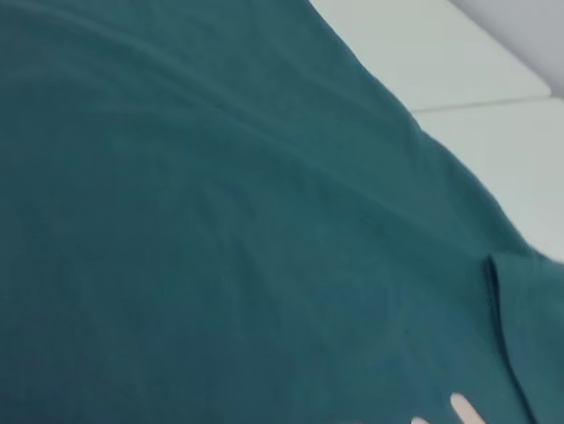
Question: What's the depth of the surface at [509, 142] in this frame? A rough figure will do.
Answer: About 72 cm

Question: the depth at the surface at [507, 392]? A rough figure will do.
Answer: About 45 cm

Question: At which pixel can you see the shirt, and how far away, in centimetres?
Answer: [168, 217], 43 cm

